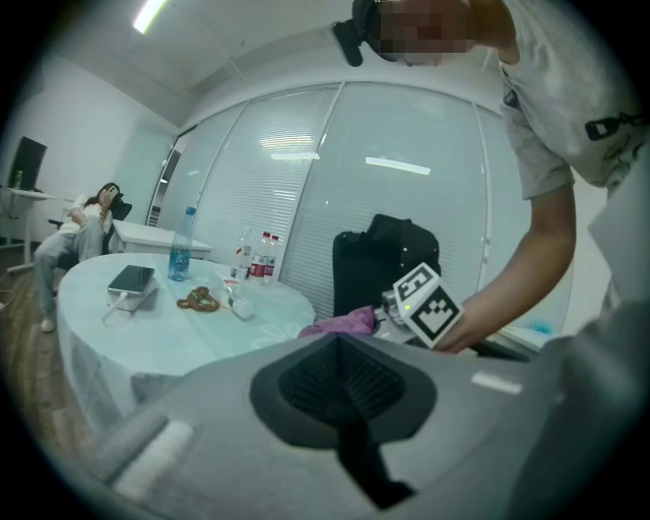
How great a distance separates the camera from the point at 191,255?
77.8cm

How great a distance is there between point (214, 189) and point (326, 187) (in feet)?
3.537

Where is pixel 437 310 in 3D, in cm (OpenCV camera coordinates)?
(12.5, 6.1, 15.2)

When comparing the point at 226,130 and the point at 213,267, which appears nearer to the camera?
the point at 213,267

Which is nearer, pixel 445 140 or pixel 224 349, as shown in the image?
pixel 224 349

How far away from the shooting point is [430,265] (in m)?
0.598

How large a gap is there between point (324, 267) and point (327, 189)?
47.0 cm

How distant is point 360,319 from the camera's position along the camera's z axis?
237 millimetres

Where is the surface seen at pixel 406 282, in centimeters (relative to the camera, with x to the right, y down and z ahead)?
(11.3, 3.7, 21.0)

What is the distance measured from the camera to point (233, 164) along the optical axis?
1.105 metres

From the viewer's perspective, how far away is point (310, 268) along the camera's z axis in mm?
868

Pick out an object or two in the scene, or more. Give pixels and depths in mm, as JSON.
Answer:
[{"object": "cloth", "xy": [340, 326], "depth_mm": 219}]

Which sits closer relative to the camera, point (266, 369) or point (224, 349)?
point (266, 369)

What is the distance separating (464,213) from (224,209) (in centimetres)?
167.8

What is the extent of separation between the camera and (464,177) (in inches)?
27.28

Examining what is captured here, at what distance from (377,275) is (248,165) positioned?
4.213 ft

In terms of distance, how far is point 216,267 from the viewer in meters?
0.669

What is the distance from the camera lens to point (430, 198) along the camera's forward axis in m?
0.743
